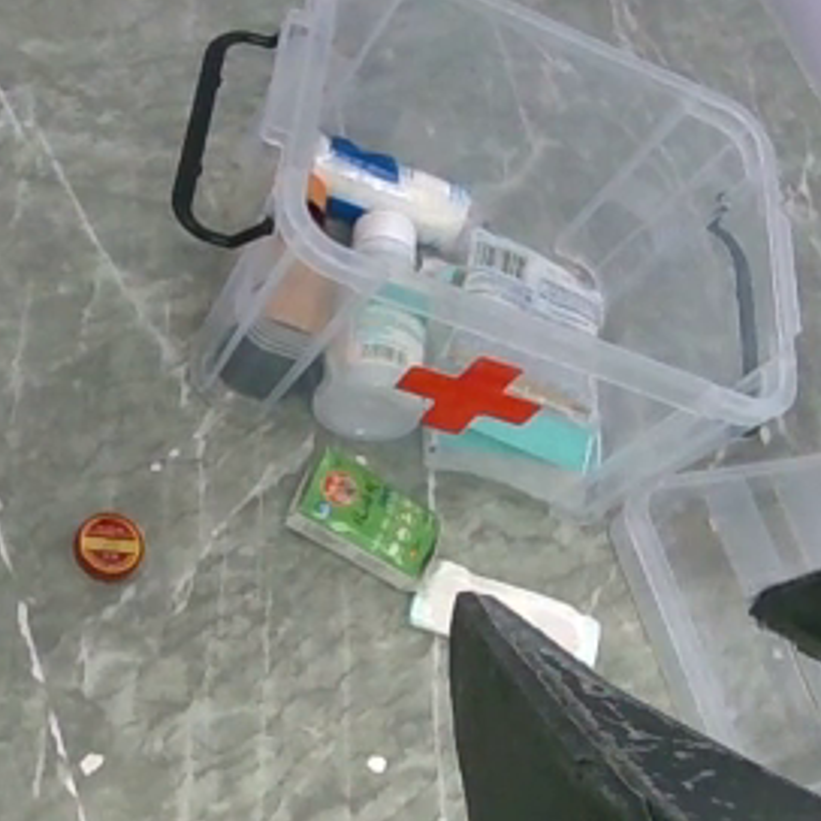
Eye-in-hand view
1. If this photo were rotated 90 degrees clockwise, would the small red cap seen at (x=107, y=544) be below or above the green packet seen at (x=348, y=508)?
Above
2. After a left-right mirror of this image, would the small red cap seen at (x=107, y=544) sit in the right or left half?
Right
